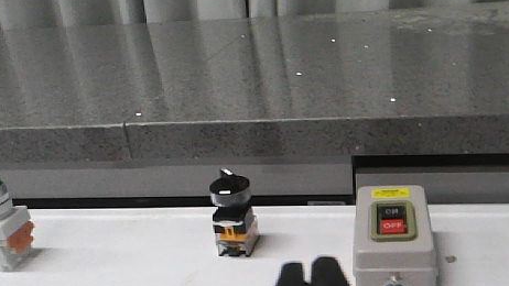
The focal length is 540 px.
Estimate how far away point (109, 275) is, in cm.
46.7
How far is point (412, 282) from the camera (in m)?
0.383
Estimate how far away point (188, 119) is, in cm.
53.3
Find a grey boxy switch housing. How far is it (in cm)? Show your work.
Pixel: (394, 260)
Edges: (354, 245), (433, 245)
Span in pixels = 433 - 354 = 79 px
True span ~ 5.5 cm
Depth = focal length * true span / span in pixels = 540 * 5.5 / 79 = 37.6 cm
